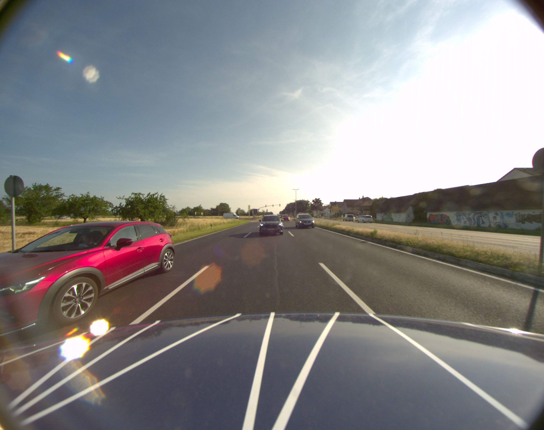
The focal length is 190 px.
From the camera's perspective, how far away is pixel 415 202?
41727 mm

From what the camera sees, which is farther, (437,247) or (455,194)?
(455,194)

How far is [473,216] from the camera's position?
91.7 feet

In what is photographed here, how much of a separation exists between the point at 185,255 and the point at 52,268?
5736 millimetres

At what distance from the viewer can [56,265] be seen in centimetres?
305

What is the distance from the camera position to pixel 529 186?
23.1 m

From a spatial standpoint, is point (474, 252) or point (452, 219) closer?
point (474, 252)

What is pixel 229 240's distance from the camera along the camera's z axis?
13.4m

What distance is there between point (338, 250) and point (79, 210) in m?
38.8

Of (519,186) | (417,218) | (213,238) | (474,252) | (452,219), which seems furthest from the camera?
(417,218)

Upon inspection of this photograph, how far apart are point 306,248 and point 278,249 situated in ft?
4.54

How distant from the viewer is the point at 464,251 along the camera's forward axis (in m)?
6.04

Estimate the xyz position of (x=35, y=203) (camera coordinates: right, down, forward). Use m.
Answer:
(-38.50, -2.22, 30.90)

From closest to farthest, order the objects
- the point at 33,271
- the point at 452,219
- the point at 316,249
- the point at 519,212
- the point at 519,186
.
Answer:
the point at 33,271
the point at 316,249
the point at 519,212
the point at 519,186
the point at 452,219

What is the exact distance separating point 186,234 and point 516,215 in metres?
37.9

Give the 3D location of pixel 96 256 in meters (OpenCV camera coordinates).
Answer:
(-3.15, 0.70, 3.42)

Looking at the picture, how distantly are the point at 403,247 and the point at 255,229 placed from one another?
16873 mm

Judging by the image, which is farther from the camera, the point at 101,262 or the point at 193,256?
the point at 193,256

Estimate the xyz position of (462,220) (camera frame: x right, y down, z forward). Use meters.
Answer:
(29.26, 0.60, 29.58)

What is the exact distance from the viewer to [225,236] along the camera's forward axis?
15795 millimetres

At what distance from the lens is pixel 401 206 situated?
4482 centimetres

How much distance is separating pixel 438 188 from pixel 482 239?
30665 mm

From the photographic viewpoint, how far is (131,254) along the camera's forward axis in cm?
420
